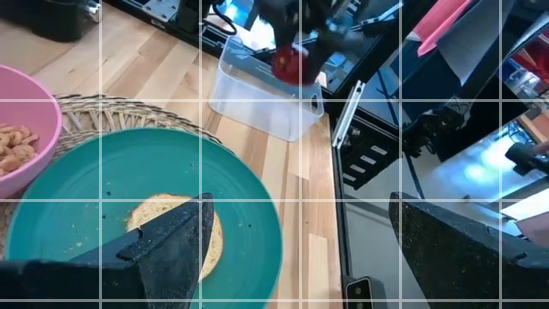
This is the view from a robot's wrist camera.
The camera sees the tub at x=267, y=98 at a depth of 18 inches.
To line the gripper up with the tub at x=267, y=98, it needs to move 1 inch left.
